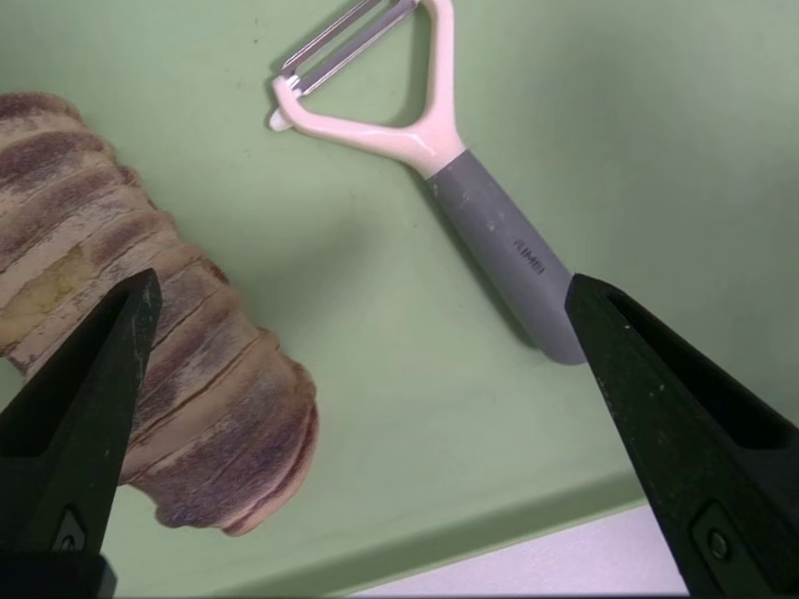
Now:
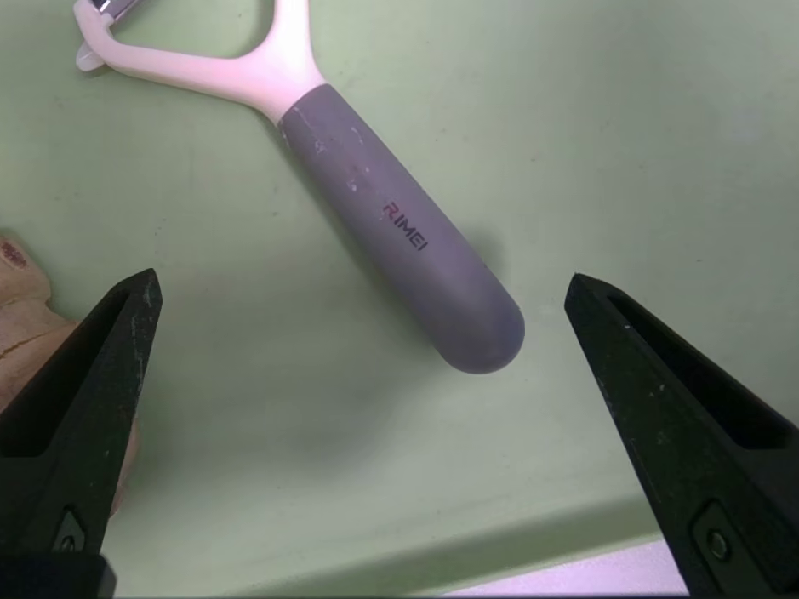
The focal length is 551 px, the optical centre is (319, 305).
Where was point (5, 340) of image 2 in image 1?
[241, 341]
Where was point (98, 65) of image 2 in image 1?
[287, 127]
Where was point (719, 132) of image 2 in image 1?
[736, 188]
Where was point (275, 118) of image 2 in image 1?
[428, 174]
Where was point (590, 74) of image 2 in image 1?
[646, 144]
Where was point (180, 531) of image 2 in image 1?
[329, 498]
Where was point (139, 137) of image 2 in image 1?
[311, 183]
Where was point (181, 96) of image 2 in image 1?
[346, 152]
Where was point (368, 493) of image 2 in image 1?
[478, 463]
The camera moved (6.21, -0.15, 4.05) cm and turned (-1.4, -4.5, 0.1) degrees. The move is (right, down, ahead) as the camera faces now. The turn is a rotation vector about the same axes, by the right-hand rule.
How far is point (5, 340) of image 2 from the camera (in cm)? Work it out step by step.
Match in image 1: (241, 341)
Lens distortion: small
Corrected for the turn = (241, 341) rotated by (1.4, 4.5, -0.1) degrees = (285, 327)
Shift in x = 285 − 5 = 280 px
Pixels from centre = 285 − 319 = -34 px
Depth = (focal length × move right − pixels from centre × move ahead) ÷ shift = (551 × 6.21 − (-34) × 4.05) ÷ 280 = (3421.71 − (-137.7)) ÷ 280 = 3559.41 ÷ 280 = 12.7 cm
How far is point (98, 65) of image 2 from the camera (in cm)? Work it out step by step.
Match in image 1: (287, 127)
Lens distortion: small
Corrected for the turn = (287, 127) rotated by (1.4, 4.5, -0.1) degrees = (330, 112)
Shift in x = 330 − 98 = 232 px
Pixels from centre = 330 − 319 = 11 px
Depth = (focal length × move right − pixels from centre × move ahead) ÷ shift = (551 × 6.21 − 11 × 4.05) ÷ 232 = (3421.71 − 44.55) ÷ 232 = 3377.16 ÷ 232 = 14.6 cm
